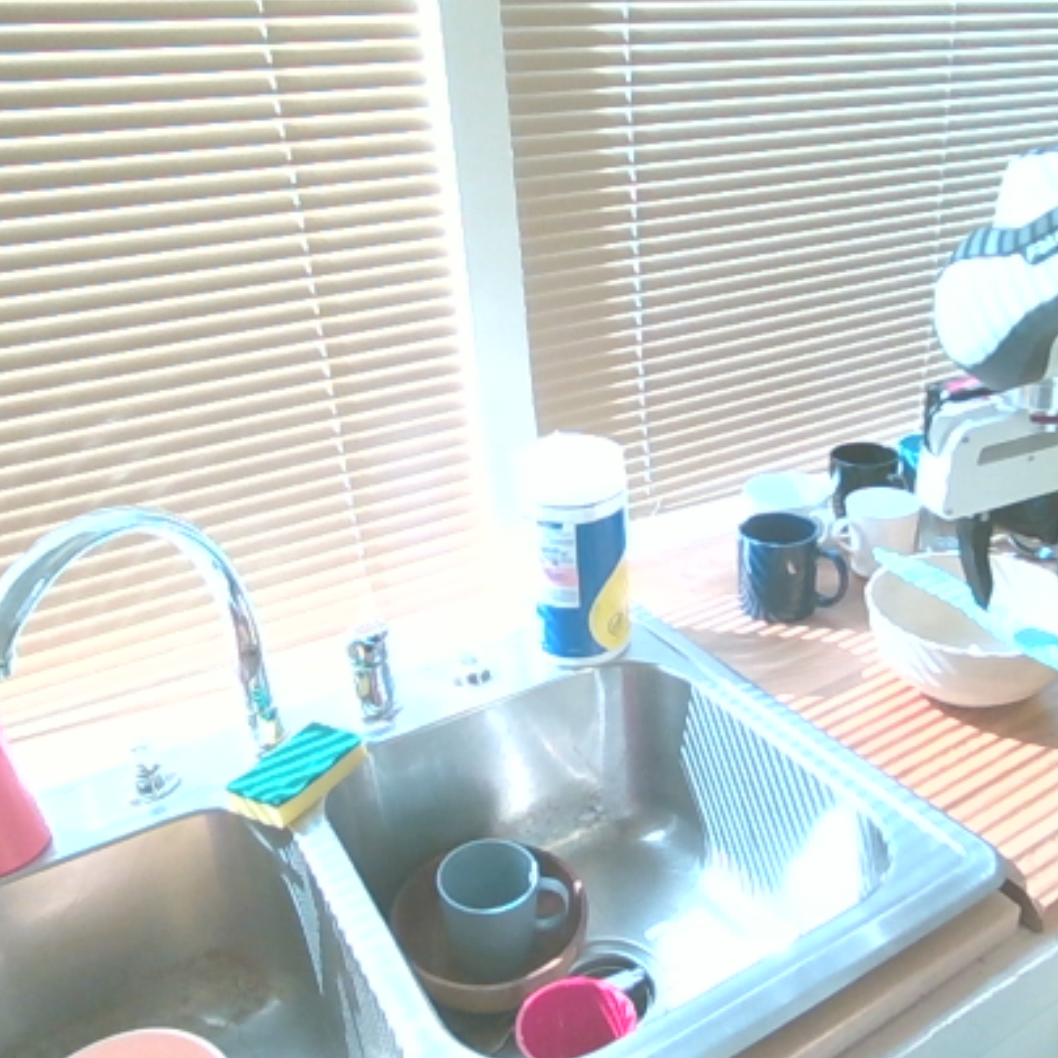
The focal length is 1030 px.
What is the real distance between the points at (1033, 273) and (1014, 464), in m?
0.233
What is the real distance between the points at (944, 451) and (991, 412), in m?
0.048
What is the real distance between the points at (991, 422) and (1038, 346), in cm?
16.0
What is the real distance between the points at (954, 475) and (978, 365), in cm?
14.8
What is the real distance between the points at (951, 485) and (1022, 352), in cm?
17.7
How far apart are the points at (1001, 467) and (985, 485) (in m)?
0.018
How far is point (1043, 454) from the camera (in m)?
0.775
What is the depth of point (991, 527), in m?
0.795
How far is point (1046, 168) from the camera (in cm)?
67.5
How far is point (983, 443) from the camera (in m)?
0.756
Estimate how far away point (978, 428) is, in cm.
74.6
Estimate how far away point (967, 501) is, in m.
0.768
